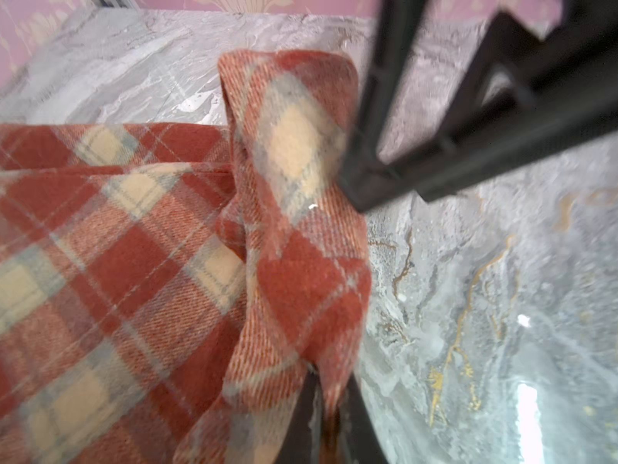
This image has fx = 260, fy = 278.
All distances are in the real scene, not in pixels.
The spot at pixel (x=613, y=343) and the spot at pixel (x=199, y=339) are 23 centimetres apart.
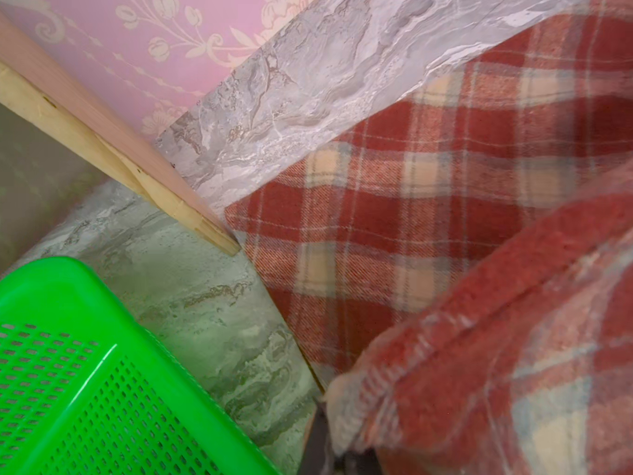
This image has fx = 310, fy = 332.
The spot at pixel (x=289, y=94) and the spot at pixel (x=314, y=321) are 25 centimetres apart.
